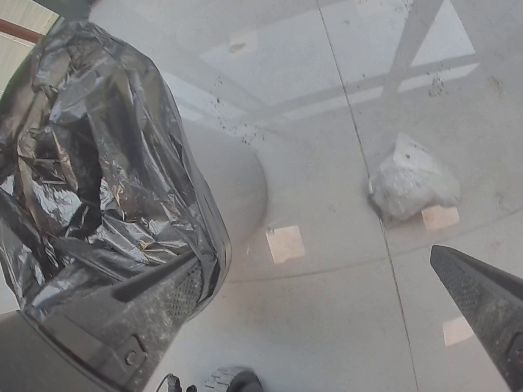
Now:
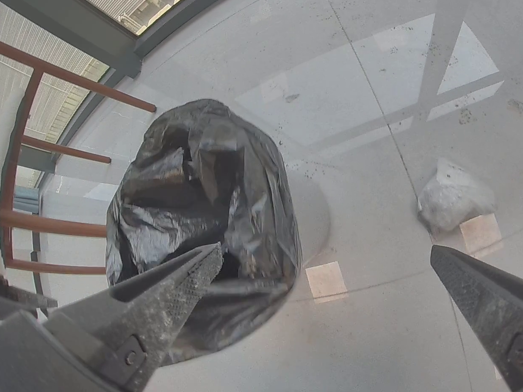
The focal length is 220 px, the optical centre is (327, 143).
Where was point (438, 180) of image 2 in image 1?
[395, 160]
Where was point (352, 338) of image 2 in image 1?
[290, 325]
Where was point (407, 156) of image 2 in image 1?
[362, 127]
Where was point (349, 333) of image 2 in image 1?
[286, 319]
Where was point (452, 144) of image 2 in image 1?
[418, 119]
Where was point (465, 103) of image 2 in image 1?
[438, 73]
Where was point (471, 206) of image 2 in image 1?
[430, 196]
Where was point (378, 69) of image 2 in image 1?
[340, 21]
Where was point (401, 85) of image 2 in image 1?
[365, 42]
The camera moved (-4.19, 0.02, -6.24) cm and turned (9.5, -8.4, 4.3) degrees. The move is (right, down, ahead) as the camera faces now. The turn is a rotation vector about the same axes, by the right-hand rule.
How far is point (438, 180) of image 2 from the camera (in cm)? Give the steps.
Match in image 1: (395, 160)
Lens distortion: too large to triangulate
Estimated depth ≈ 30.9 cm
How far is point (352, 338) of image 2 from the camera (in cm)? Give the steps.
Match in image 1: (290, 325)
Lens distortion: too large to triangulate
Estimated depth ≈ 31.0 cm
